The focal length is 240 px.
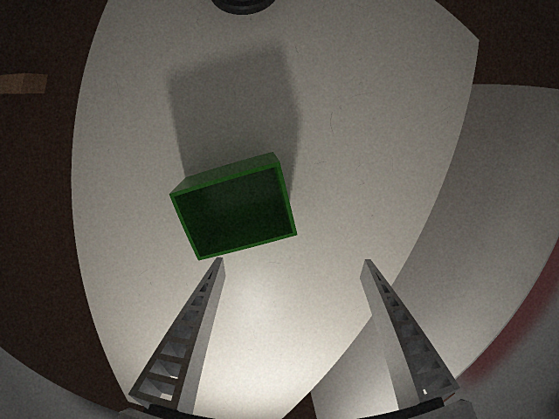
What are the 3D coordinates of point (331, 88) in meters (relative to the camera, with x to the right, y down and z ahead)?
(0.066, -0.154, 0.267)

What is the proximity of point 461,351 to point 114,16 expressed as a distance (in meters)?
0.86

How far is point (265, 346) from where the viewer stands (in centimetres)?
43.5

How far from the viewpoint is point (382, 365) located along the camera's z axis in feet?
1.81

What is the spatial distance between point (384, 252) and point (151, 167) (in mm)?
389

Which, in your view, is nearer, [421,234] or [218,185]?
[218,185]

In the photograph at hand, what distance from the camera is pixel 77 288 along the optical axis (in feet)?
4.02

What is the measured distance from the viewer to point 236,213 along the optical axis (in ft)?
1.03

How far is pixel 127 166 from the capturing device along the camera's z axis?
270 mm

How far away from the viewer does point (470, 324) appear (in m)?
0.34

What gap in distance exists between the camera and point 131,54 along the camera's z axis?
0.705 feet

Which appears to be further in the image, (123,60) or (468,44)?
(468,44)

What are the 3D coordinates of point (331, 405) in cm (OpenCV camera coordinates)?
(20.5, 77.2, 68.5)

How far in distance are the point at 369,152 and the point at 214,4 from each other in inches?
11.33

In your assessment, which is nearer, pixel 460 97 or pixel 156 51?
pixel 156 51

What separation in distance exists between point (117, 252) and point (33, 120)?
4.670ft

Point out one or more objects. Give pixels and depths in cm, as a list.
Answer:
- bin [235,207]: 30.9 cm

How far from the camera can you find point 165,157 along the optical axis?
27.5 centimetres
